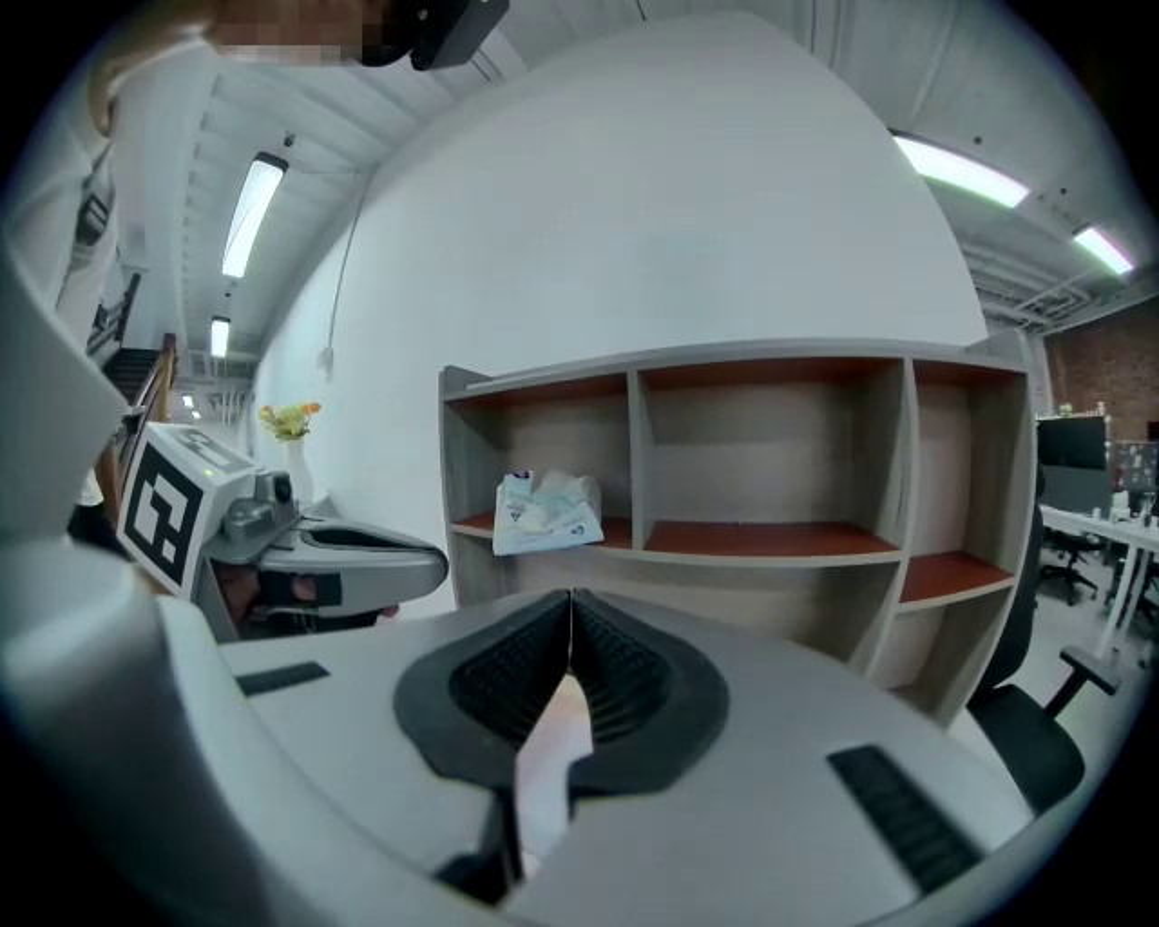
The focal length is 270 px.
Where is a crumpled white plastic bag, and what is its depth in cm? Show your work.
Pixel: (544, 513)
Edges: (495, 515), (600, 509)
Size in pixels = sqrt((600 - 495)^2 + (515 - 509)^2) = 105 px
Real size ≈ 13.1 cm
Depth = focal length * real size / size in pixels = 270 * 13.1 / 105 = 33.7 cm
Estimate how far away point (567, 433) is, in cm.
46.8
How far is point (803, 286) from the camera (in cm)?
30.0
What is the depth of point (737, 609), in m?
0.368
